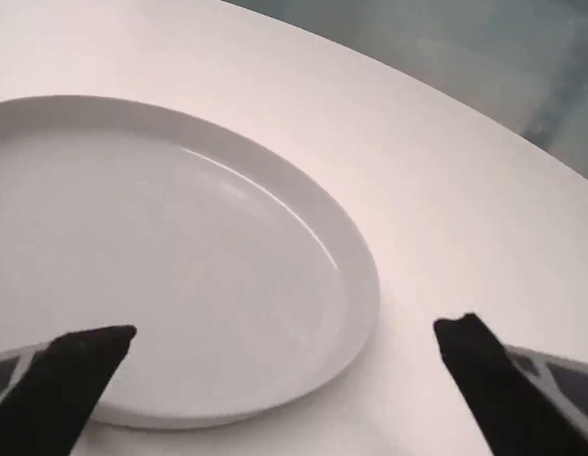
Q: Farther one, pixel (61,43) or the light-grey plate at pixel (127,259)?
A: pixel (61,43)
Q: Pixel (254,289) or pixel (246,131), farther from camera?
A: pixel (246,131)
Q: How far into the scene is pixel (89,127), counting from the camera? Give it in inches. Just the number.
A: 9.8
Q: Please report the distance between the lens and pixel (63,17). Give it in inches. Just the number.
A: 15.3
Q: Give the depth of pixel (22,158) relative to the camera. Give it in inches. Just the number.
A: 8.7
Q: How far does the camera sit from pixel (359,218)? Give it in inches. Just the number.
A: 11.7
